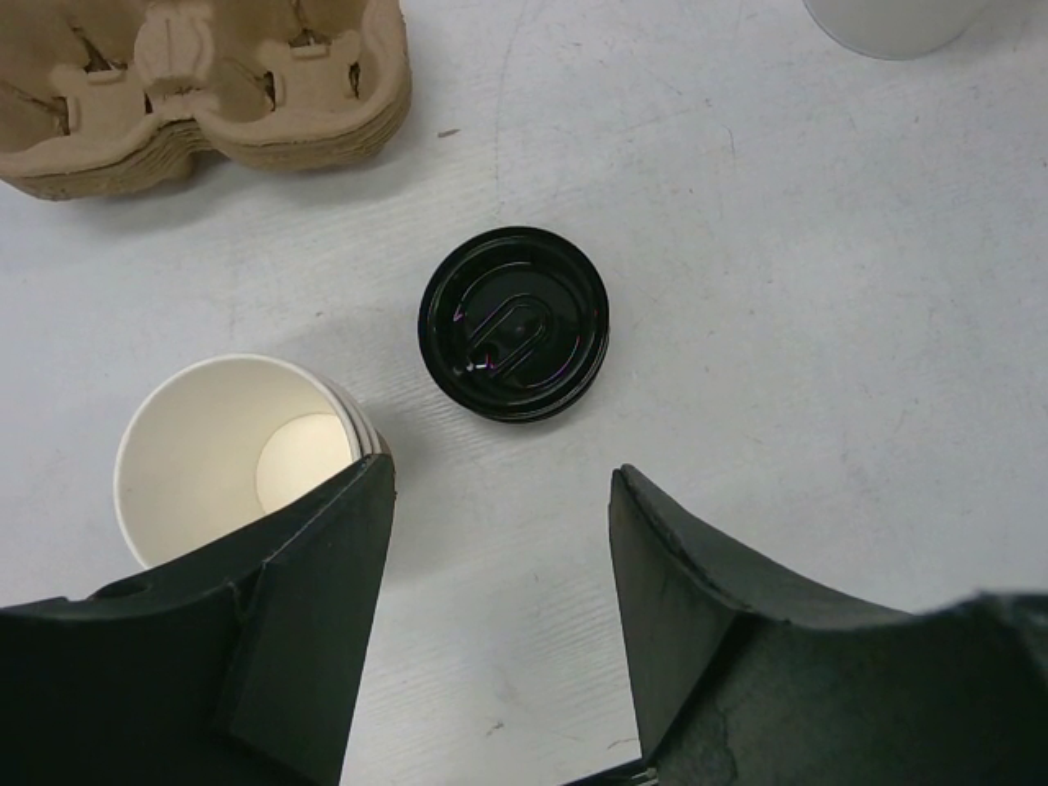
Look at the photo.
Input: If the camera had to face away from the lidless tan paper cup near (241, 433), which way would it rotate, left or right?
Output: Right.
Input: If the robot turned its wrist camera as little as possible so that the brown cup carrier just slipped out of view, would it turn right or left?
Output: Right.
Input: Were the photo printed and hung upside down on a wall, which of the black lid or the lidless tan paper cup would be seen nearer the floor?
Output: The black lid.
Input: From the camera's view, which side of the black lid should you push, right or left, to slide it away from the lidless tan paper cup?
Output: Left.
Input: From the middle of the image, which direction, right or left, should a sideways sweep go so that it reaches the border having never met the brown cup carrier?
Output: Right.
